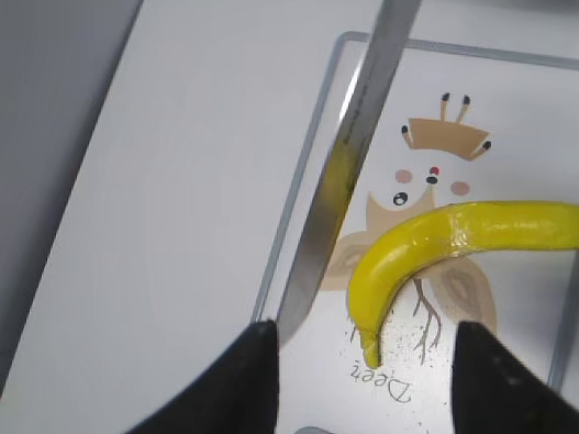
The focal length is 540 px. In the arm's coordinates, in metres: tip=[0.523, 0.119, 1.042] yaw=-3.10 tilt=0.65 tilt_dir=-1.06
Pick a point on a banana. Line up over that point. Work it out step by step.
Banana: pixel (455, 230)
Going straight down, the gripper lands at: (487, 346)
Error right in the picture ≈ -0.014 m
Error up in the picture ≈ 0.075 m
Picture right, in the arm's axes = (cos(yaw), sin(yaw)) = (cos(-3.10), sin(-3.10)) = (-0.999, -0.042)
Picture up, in the arm's axes = (-sin(yaw), cos(yaw)) = (0.042, -0.999)
Move = error right * picture right + error up * picture up = -0.014 * (-0.999, -0.042) + 0.075 * (0.042, -0.999) = (0.017, -0.074) m
Target = tip + move = (0.523, 0.119) + (0.017, -0.074) = (0.540, 0.045) m
Distance to move = sqrt(0.017^2 + (-0.074)^2) = 0.076 m
Lined up before moving (within 0.02 m)? 0.076 >= 0.02, so no
